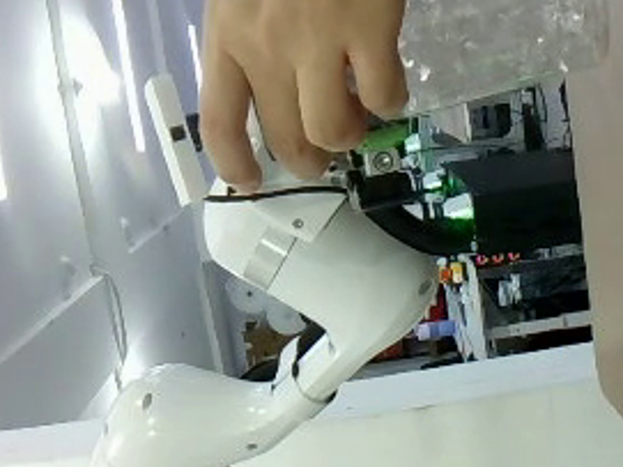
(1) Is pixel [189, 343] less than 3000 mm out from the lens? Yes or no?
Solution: no
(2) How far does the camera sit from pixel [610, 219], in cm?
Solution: Roughly 84.8 cm.
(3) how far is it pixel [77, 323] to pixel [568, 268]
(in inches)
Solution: Around 87.9 in, point to point.
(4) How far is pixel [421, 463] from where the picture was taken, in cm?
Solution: It's about 185.9 cm away.
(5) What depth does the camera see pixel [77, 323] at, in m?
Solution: Pixel [77, 323] sits about 3.759 m away.
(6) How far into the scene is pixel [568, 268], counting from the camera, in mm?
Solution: Somewhere near 3158 mm.
